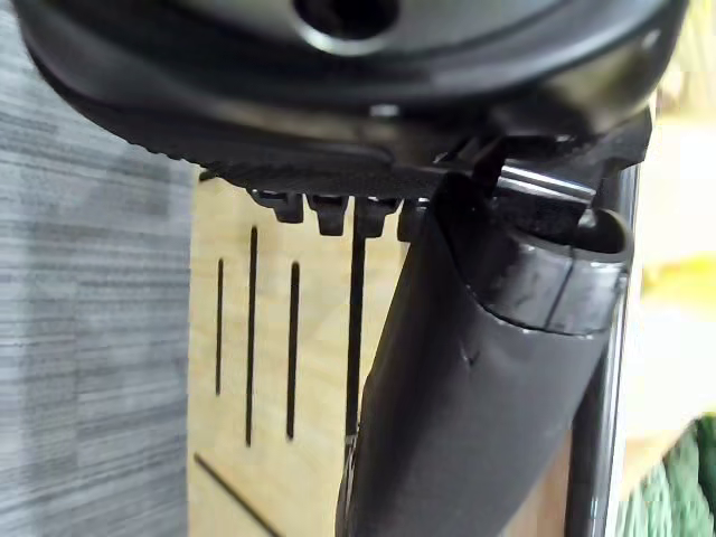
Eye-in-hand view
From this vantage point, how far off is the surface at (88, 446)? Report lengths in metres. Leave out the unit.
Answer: 0.704
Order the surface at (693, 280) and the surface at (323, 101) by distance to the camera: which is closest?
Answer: surface at (323, 101)
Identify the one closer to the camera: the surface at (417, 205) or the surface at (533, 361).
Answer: surface at (533, 361)
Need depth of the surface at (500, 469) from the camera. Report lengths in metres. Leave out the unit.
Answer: 0.061
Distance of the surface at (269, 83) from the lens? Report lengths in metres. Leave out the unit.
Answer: 0.042
